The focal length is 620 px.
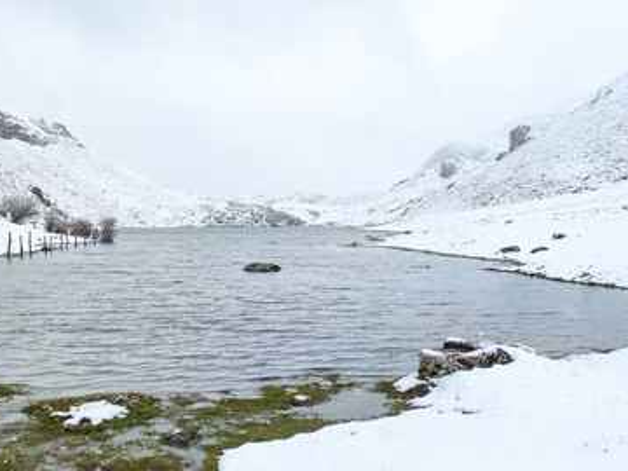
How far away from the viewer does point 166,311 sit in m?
25.5

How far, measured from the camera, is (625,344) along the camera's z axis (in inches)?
749

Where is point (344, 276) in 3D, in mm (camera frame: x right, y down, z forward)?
(1954, 2733, 41569)

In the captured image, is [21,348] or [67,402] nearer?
[67,402]

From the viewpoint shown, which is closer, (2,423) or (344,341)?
(2,423)

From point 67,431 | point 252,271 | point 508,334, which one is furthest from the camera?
point 252,271

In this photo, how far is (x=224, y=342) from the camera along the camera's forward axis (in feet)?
63.0

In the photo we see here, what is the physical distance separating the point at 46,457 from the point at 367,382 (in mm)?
7810

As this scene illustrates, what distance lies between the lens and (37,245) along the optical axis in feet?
234

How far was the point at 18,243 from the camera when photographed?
68.1m

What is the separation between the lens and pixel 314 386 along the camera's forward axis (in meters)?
14.1

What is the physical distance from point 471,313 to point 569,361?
10.1m

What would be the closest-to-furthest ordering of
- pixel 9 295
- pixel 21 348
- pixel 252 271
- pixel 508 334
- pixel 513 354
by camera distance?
pixel 513 354, pixel 21 348, pixel 508 334, pixel 9 295, pixel 252 271

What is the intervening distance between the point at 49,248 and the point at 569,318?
206ft

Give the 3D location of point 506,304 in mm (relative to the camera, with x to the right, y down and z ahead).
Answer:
(8286, 2998, 27923)

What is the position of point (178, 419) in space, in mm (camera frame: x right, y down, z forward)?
(-2545, 3461, 11389)

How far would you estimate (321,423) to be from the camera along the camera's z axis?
1148cm

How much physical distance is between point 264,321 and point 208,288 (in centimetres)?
1175

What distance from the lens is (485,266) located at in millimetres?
46148

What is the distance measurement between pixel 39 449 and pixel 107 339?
10.2 m

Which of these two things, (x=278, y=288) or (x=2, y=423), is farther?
(x=278, y=288)

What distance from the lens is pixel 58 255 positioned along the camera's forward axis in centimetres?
6408

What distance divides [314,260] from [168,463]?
158 ft
